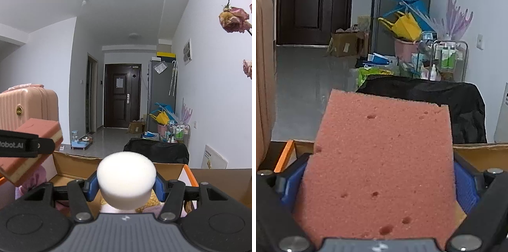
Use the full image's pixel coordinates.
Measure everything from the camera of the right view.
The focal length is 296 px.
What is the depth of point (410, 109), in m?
0.158
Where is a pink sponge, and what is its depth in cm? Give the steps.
Location: (383, 161)
Opposite edges: (305, 168), (454, 169)
Apparent size = √((454 - 305)² + (169 - 168)²) = 149 px
True size ≈ 6.7 cm
Depth = focal length × true size / apparent size = 296 × 6.7 / 149 = 13.3 cm
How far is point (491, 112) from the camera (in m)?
1.563
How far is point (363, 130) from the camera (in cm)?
14.3
